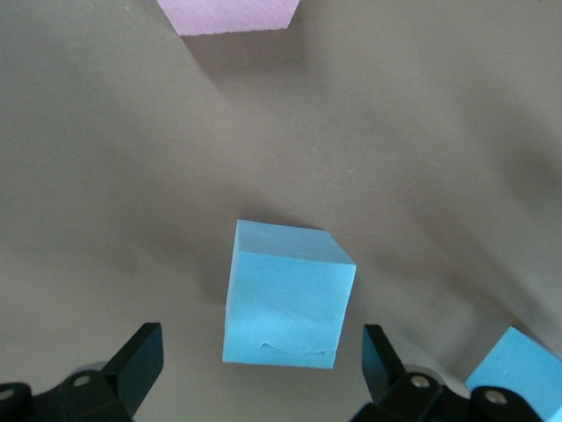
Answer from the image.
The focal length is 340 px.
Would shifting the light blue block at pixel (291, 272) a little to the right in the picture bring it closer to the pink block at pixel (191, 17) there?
No
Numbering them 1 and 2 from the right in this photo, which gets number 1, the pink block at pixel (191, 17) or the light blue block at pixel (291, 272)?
The light blue block
